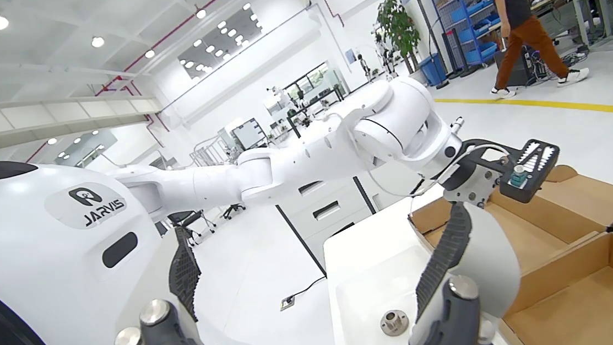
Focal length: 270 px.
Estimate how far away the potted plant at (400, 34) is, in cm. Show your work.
Real size: about 43.8 cm
Edges: (390, 41), (414, 26)
Size in pixels = sqrt((414 - 390)^2 + (41 - 26)^2) = 28 px
Depth = focal length * real size / size in pixels = 270 * 43.8 / 28 = 422.4 cm
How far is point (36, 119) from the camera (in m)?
4.494
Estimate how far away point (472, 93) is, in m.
3.665
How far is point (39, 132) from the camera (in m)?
4.523
